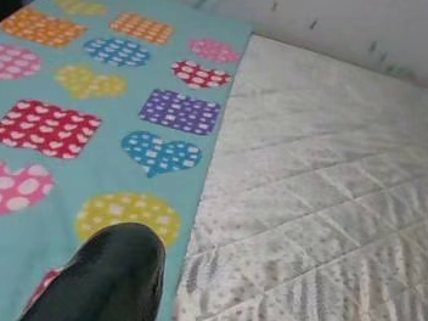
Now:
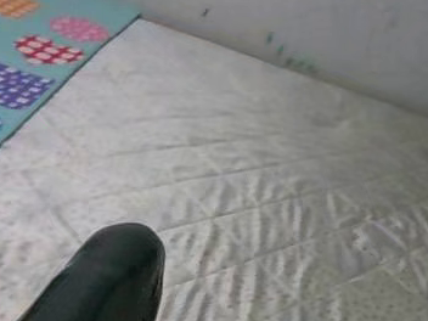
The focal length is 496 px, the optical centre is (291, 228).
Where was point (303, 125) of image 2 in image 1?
[427, 134]
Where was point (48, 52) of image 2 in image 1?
[200, 76]
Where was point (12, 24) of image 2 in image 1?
[162, 51]
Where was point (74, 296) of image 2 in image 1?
on the gripper
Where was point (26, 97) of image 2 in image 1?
[205, 123]
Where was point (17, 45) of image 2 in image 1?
[175, 71]
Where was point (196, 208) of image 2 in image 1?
[380, 223]
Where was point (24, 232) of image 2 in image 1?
[264, 253]
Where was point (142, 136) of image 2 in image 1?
[308, 155]
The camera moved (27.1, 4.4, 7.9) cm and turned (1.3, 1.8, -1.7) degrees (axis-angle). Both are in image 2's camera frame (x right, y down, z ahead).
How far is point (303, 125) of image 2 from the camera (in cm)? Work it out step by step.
In image 1: (427, 134)
Lens distortion: small
Corrected for the turn = (427, 134) rotated by (-1.3, -1.8, 1.7) degrees = (412, 150)
Shift in x = 412 - 303 = 109 px
Pixels from centre = 412 - 291 = 121 px
Depth = (focal length * move right - pixels from centre * move ahead) / shift = (496 * 27.1 - 121 * 7.9) / 109 = (13441.6 - 955.9) / 109 = 12485.7 / 109 = 114.5 cm
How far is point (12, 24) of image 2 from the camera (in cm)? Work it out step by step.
In image 1: (162, 51)
Lens distortion: small
Corrected for the turn = (162, 51) rotated by (-1.3, -1.8, 1.7) degrees = (151, 58)
Shift in x = 151 - 12 = 139 px
Pixels from centre = 151 - 291 = -140 px
Depth = (focal length * move right - pixels from centre * move ahead) / shift = (496 * 27.1 - (-140) * 7.9) / 139 = (13441.6 - (-1106)) / 139 = 14547.6 / 139 = 104.7 cm
